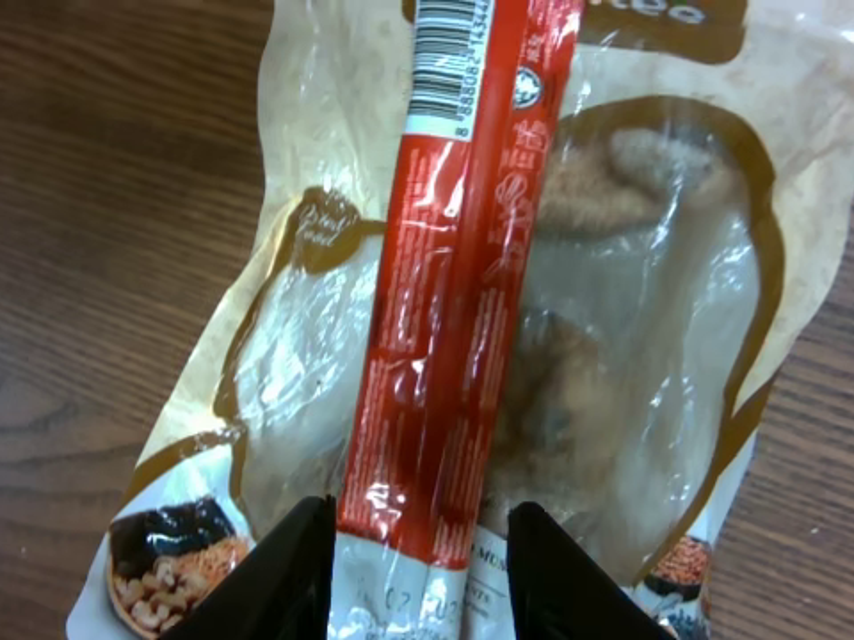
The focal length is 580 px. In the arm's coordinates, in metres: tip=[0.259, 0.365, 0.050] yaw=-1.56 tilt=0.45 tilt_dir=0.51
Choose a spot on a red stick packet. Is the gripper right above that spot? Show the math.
Red stick packet: pixel (458, 304)
Where the gripper would land: (447, 490)
Offset right in the picture ~ 0.001 m
Offset up in the picture ~ 0.037 m
Picture right, in the arm's axes = (cos(yaw), sin(yaw)) = (cos(-1.56), sin(-1.56)) = (0.011, -1.000)
Picture up, in the arm's axes = (-sin(yaw), cos(yaw)) = (1.000, 0.011)
Move = offset right * picture right + offset up * picture up = 0.001 * (0.011, -1.000) + 0.037 * (1.000, 0.011) = (0.037, -0.001) m
Goal = tip + move = (0.259, 0.365) + (0.037, -0.001) = (0.296, 0.364) m
Length of the move = sqrt(0.037**2 + (-0.001)**2) = 0.037 m
Lined up (within 0.02 m)? 0.037 >= 0.02, so no
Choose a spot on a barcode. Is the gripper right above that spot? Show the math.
Barcode: pixel (458, 64)
Where the gripper would land: (447, 490)
Offset right in the picture ~ 0.001 m
Offset up in the picture ~ 0.084 m
Picture right, in the arm's axes = (cos(yaw), sin(yaw)) = (cos(-1.56), sin(-1.56)) = (0.011, -1.000)
Picture up, in the arm's axes = (-sin(yaw), cos(yaw)) = (1.000, 0.011)
Move = offset right * picture right + offset up * picture up = 0.001 * (0.011, -1.000) + 0.084 * (1.000, 0.011) = (0.084, 0.000) m
Goal = tip + move = (0.259, 0.365) + (0.084, 0.000) = (0.343, 0.365) m
Length of the move = sqrt(0.084**2 + 0.000**2) = 0.084 m
Lined up (within 0.02 m)? 0.084 >= 0.02, so no
